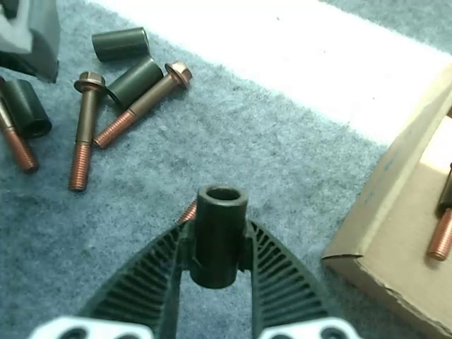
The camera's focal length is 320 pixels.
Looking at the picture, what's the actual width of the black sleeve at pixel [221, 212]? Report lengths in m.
~0.02 metres

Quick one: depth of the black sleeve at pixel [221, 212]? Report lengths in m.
~0.11 metres

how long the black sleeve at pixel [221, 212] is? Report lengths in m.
~0.04 metres

